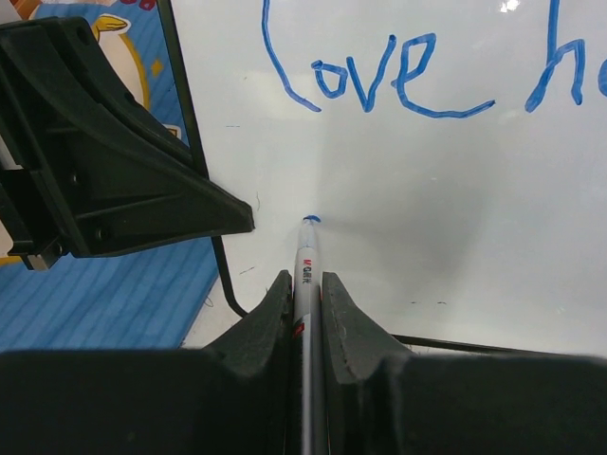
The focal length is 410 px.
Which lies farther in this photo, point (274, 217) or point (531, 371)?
point (274, 217)

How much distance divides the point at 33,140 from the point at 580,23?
20.4 cm

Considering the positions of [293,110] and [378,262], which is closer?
[293,110]

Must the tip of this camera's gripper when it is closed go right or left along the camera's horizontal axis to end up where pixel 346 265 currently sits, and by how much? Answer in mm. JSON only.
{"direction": "right", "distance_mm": 19}

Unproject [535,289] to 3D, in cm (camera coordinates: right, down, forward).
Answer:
(10.8, 2.9, 18.7)

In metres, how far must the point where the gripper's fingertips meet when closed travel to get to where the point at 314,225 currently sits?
0.053

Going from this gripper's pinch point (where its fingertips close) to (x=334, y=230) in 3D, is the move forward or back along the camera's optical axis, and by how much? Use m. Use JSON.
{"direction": "forward", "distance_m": 0.047}

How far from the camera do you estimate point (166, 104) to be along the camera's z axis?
0.332m

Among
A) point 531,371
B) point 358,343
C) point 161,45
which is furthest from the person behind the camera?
point 161,45

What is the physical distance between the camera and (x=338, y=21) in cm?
14.7

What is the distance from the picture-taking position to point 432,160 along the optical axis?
0.544 ft

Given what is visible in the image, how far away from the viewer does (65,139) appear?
0.582 ft

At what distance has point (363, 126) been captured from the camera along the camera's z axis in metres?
0.165

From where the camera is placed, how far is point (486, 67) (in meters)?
0.143

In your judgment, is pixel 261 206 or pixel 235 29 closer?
pixel 235 29

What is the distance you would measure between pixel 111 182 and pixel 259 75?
0.085 m

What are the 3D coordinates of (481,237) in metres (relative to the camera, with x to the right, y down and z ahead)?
(0.079, 0.004, 0.179)

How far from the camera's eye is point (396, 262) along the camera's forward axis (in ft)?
0.648

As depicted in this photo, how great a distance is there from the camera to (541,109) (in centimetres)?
14.6

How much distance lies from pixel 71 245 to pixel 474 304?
197 millimetres

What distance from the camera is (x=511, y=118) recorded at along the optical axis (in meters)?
0.150

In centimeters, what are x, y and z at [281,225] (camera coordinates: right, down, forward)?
(-1.1, -0.1, 20.2)

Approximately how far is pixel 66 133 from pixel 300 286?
12.0cm

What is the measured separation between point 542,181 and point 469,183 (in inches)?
1.06

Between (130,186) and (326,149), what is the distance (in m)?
0.092

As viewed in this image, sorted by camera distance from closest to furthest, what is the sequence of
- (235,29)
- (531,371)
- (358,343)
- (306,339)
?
1. (531,371)
2. (358,343)
3. (306,339)
4. (235,29)

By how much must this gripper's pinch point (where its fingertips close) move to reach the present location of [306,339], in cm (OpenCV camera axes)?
(-0.2, 1.0, -3.8)
